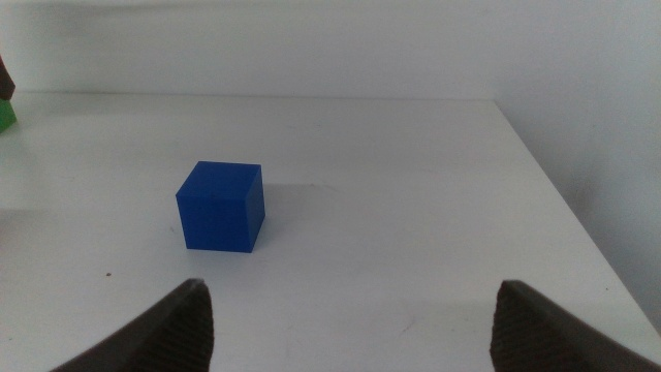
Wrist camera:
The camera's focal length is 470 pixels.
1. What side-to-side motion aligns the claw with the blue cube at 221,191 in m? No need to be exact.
left 0.09 metres
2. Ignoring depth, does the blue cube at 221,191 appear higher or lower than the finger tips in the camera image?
higher
